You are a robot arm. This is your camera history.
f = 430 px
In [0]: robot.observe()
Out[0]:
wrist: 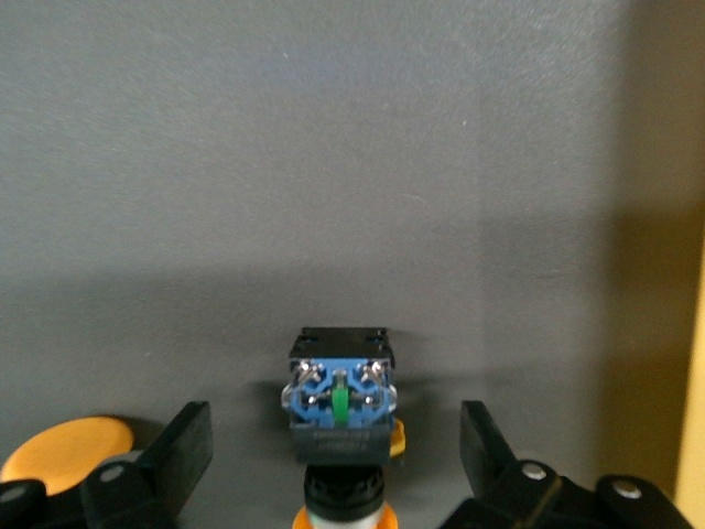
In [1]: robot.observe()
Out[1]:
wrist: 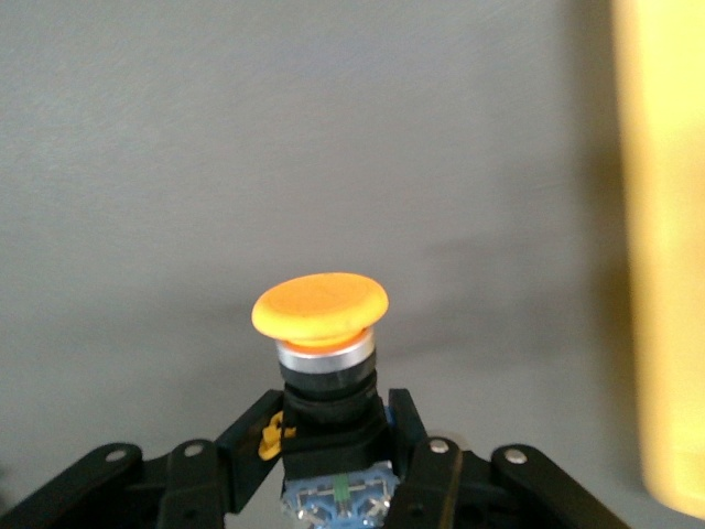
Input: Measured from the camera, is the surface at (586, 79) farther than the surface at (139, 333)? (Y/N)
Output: N.
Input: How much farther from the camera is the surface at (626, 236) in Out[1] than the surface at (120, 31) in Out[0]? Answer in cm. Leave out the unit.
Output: 9.0
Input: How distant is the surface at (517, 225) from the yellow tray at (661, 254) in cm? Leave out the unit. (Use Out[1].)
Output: 6.7
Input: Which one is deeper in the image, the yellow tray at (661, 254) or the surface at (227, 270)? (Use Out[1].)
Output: surface at (227, 270)
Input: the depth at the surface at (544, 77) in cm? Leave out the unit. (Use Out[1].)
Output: 20.9
